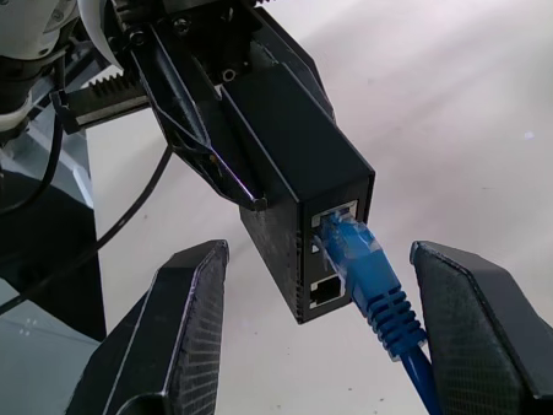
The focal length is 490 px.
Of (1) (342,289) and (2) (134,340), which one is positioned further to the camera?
(1) (342,289)

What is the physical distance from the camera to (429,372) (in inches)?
3.57

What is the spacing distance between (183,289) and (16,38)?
0.185 meters

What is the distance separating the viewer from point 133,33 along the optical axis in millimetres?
137

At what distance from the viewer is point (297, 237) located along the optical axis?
10.3cm

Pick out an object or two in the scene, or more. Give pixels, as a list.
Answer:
- blue Ethernet cable (369, 283)

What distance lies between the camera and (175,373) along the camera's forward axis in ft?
0.202

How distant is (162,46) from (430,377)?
105mm

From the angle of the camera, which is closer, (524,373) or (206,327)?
(524,373)

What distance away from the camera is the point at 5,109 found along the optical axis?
241 millimetres

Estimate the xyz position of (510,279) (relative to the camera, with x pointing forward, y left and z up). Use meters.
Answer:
(0.074, -0.037, -0.011)

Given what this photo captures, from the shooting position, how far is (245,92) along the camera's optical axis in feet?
0.378

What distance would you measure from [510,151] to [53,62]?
23.3 centimetres

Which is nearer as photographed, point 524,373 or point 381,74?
point 524,373

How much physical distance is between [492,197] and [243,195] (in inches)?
6.92

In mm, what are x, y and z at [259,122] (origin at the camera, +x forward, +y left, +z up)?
(108, 4, 19)

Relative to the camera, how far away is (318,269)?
0.371ft

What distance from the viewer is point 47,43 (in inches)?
8.47
